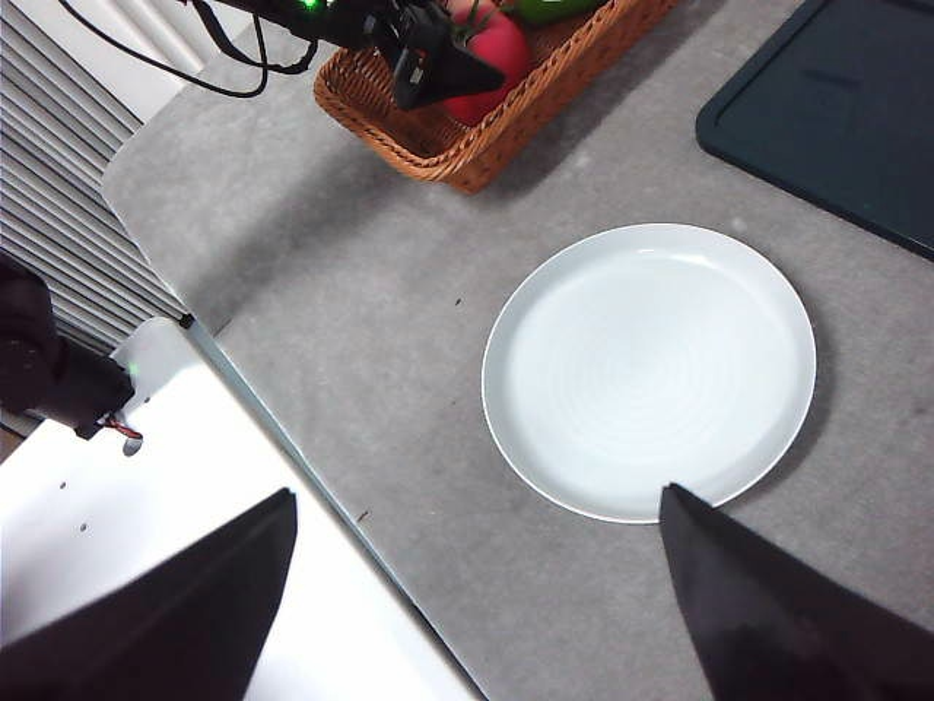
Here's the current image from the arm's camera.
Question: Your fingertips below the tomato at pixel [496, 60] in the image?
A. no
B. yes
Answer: B. yes

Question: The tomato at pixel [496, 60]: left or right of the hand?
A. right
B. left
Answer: A. right

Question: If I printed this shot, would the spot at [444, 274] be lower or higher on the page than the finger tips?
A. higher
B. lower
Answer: A. higher

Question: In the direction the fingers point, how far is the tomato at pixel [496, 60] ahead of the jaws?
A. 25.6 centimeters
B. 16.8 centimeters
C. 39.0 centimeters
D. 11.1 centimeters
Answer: C. 39.0 centimeters

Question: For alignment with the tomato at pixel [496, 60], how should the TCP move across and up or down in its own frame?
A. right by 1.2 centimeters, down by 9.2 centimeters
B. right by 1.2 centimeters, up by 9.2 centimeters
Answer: B. right by 1.2 centimeters, up by 9.2 centimeters

